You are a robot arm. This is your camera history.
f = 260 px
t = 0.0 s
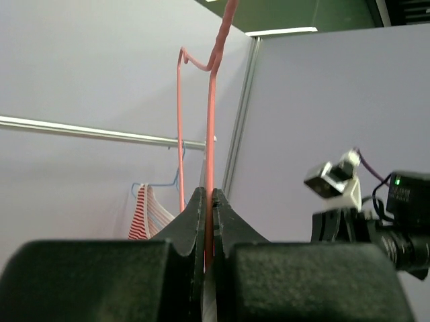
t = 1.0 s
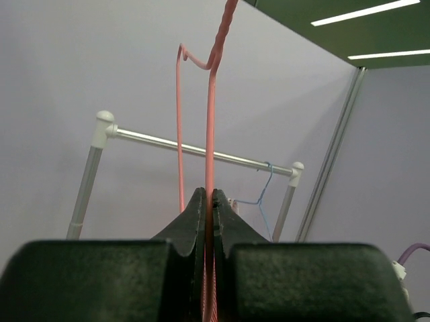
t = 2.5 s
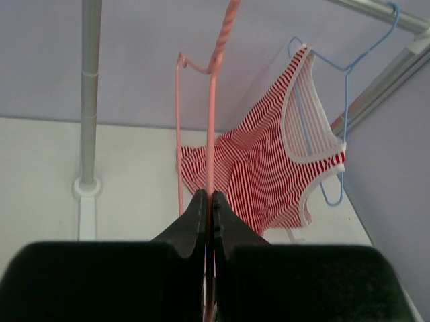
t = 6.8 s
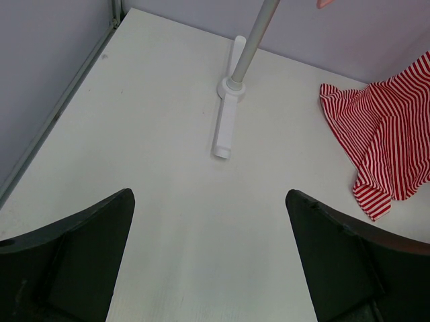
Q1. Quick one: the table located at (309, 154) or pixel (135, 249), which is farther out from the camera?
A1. The table located at (309, 154)

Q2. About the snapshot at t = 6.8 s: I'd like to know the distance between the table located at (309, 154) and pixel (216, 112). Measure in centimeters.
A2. 21.8 centimeters

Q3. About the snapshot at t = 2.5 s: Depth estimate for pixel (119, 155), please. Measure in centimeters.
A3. 68.1 centimeters

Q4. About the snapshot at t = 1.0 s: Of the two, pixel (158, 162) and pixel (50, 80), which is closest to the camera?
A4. Pixel (50, 80)

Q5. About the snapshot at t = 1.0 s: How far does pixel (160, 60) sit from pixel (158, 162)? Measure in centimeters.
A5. 26.7 centimeters

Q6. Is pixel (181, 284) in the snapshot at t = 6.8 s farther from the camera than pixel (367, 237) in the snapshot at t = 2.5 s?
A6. No

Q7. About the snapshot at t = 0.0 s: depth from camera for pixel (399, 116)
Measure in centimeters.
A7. 74.1 centimeters

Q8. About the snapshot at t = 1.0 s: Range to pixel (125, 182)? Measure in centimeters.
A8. 70.0 centimeters

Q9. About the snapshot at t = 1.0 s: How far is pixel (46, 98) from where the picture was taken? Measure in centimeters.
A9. 57.6 centimeters

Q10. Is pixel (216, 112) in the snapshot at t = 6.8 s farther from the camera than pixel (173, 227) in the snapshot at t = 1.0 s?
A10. Yes

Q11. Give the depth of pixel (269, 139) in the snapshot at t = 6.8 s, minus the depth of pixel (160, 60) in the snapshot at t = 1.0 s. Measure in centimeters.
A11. -11.9 centimeters

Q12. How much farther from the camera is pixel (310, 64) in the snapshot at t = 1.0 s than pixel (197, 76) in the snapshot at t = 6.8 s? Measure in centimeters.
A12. 29.9 centimeters

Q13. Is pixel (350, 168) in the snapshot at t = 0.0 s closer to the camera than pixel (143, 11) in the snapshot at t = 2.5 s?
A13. Yes

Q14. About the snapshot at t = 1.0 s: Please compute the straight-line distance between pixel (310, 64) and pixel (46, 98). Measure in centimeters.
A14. 79.8 centimeters

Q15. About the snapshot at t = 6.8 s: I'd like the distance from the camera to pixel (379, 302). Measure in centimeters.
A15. 7.0 centimeters

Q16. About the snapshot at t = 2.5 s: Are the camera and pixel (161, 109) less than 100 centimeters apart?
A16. Yes

